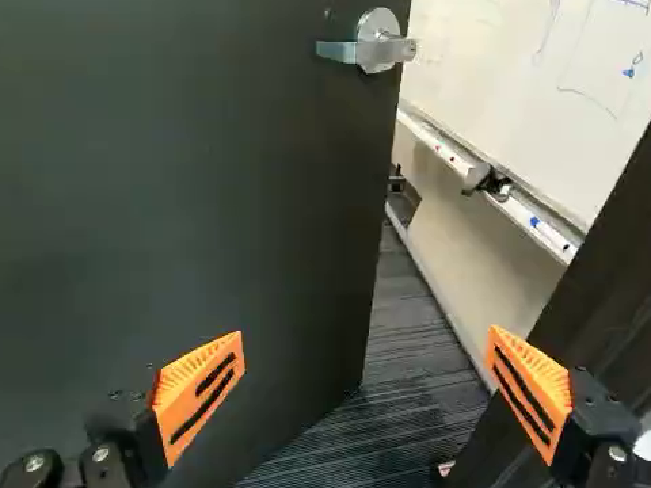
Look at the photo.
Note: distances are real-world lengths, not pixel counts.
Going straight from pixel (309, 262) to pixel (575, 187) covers 581 mm.
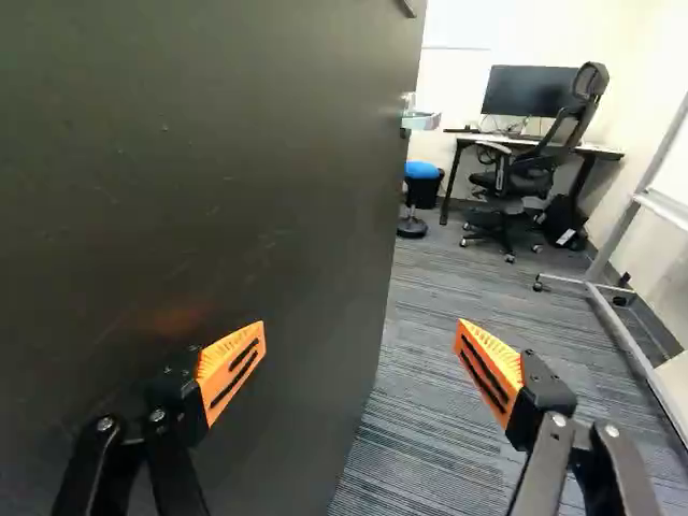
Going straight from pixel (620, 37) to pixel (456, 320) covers 2583 mm.
